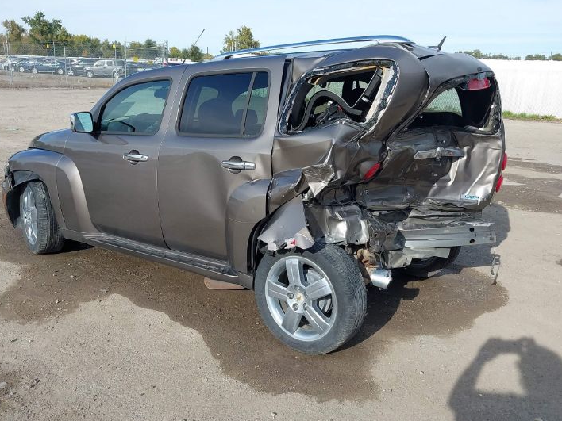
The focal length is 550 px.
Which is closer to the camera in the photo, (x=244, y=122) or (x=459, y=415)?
(x=459, y=415)

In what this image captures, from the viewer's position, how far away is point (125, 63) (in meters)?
35.2

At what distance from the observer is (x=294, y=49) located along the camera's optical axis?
13.7 ft

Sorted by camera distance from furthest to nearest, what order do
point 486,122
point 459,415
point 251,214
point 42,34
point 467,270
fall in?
point 42,34 → point 467,270 → point 486,122 → point 251,214 → point 459,415

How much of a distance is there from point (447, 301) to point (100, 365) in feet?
9.40

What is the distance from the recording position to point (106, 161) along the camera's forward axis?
4.74 metres

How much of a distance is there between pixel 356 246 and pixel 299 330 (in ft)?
2.35

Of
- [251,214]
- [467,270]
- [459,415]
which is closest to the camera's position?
[459,415]

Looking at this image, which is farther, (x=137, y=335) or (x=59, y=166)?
(x=59, y=166)

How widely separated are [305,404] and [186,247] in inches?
66.0

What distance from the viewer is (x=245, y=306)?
454cm

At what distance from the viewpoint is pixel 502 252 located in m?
5.99

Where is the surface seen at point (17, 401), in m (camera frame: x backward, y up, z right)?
(-3.20, -1.12, -1.54)

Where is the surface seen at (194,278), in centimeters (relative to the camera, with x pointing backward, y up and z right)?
(-509, -63, -81)

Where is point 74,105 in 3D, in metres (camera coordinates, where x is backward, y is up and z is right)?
(-20.59, 3.96, -7.81)

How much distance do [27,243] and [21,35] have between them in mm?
75425

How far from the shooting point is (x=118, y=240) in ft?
16.0

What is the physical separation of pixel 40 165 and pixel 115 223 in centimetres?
111

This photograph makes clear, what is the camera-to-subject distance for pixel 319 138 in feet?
11.6

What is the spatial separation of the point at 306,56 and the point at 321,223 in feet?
4.01

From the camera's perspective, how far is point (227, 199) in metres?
3.98

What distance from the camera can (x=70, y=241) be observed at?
5.83m

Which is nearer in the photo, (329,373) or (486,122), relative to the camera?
(329,373)
